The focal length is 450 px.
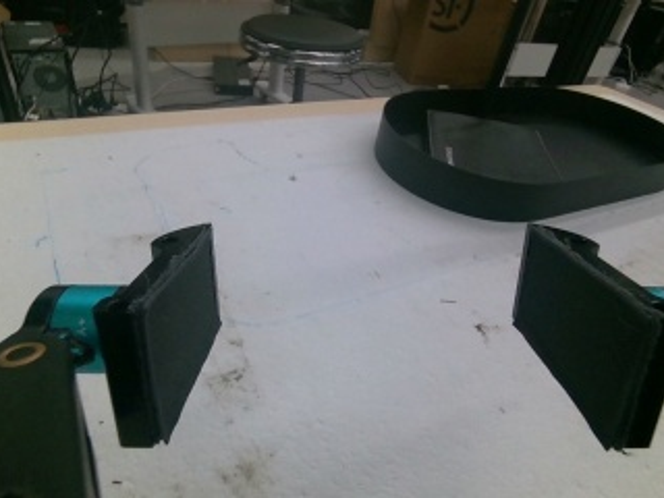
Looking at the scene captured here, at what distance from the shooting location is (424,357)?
19.9cm

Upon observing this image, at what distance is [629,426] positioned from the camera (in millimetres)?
73

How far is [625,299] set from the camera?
73 mm

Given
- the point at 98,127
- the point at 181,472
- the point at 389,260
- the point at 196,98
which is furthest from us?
the point at 196,98

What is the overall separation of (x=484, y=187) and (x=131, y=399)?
256 mm

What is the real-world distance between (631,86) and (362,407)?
155.54 inches

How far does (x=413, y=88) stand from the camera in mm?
2528

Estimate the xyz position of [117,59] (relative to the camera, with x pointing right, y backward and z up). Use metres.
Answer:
(-1.051, -2.180, 0.929)

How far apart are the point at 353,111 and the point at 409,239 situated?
0.194m

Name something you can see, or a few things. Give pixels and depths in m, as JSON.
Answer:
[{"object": "black oval tray", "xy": [530, 196], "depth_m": 0.288}]

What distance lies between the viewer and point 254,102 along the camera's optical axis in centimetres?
199.3

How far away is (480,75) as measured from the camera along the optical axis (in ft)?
8.317

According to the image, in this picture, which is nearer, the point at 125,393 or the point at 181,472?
the point at 125,393

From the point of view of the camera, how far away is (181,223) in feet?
0.816

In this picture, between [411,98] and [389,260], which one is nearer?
[389,260]

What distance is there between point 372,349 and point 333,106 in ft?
0.930

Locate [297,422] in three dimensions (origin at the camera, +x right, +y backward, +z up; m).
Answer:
(-0.013, -0.167, -0.064)

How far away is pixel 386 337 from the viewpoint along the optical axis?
0.206 metres
